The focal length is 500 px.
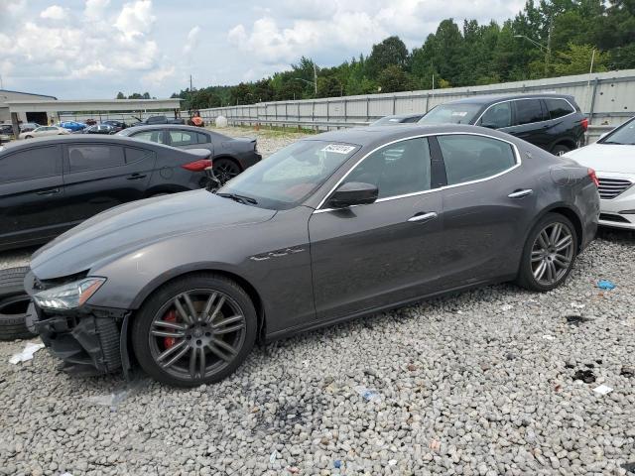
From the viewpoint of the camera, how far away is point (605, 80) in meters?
17.2

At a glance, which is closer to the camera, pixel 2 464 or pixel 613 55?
pixel 2 464

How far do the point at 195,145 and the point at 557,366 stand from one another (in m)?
9.36

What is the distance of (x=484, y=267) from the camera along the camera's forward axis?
13.8ft

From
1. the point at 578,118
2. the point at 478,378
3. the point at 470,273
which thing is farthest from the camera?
the point at 578,118

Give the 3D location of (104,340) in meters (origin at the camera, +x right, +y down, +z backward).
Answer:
(-1.27, 0.61, -3.00)

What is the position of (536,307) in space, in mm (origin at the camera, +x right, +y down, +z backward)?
(1865, 596, -4285)

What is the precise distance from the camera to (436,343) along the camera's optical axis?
147 inches

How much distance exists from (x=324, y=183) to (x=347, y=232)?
1.32ft

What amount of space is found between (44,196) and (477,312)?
5096 millimetres

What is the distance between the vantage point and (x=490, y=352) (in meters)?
3.59

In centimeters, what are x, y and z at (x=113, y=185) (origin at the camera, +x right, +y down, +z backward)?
(-259, -66, -639)

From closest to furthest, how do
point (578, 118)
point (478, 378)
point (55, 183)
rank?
1. point (478, 378)
2. point (55, 183)
3. point (578, 118)

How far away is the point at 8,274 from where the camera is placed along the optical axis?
4559 millimetres

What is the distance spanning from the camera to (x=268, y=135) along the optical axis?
31.1 meters

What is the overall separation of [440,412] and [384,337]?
0.96m

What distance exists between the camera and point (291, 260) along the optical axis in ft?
11.0

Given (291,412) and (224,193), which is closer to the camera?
(291,412)

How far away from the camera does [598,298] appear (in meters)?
4.43

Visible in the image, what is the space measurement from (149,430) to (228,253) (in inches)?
44.5

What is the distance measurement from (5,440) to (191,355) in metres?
1.10

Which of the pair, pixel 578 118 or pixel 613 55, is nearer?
pixel 578 118

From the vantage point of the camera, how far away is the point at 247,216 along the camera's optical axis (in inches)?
137
